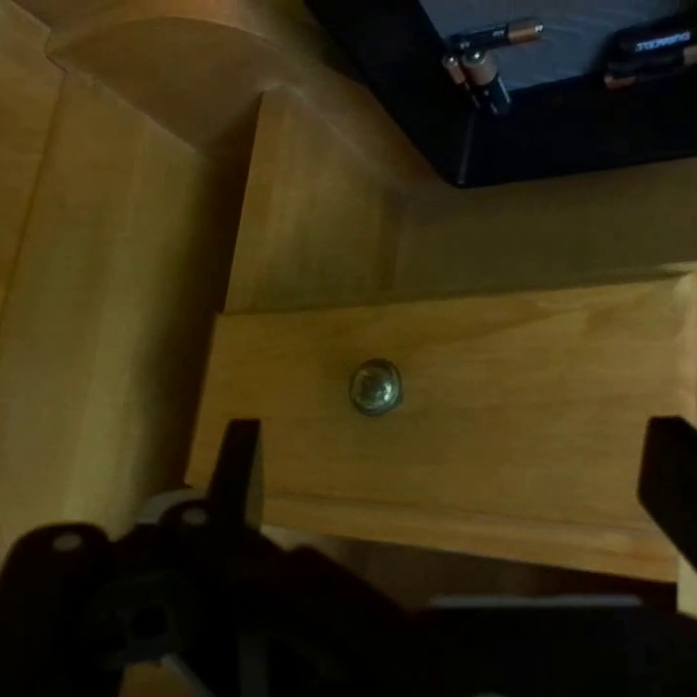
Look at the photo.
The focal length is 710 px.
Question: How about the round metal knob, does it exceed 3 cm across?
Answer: No.

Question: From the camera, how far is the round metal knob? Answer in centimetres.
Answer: 25.7

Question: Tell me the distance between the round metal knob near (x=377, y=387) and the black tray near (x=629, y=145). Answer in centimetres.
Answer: 19.7

